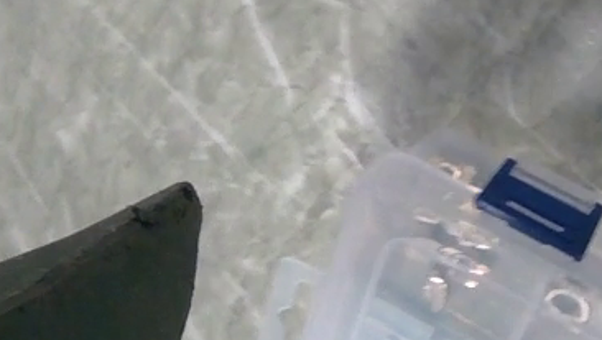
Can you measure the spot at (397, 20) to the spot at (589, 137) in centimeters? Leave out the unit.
6.1
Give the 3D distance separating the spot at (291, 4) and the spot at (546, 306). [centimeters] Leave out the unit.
11.6
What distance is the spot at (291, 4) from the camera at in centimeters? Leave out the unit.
21.0
